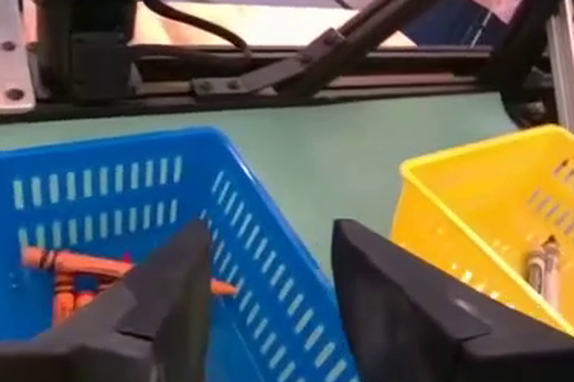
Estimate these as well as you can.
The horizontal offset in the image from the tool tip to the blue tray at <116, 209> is 6.0 cm left.
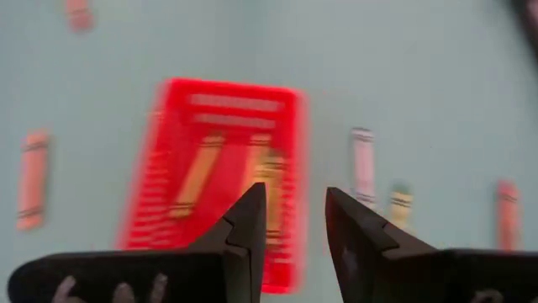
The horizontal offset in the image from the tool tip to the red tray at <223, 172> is 5.6 cm left.
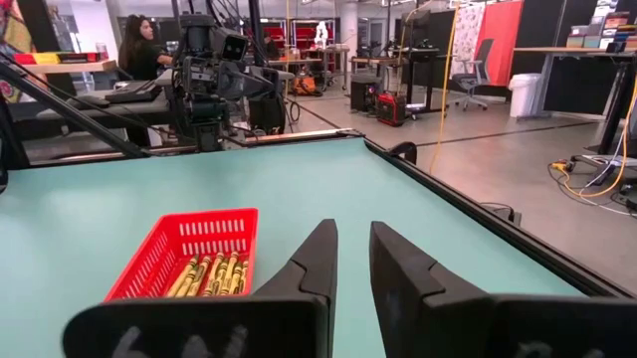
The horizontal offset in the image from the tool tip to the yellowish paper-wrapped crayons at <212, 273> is 13.0 cm left.
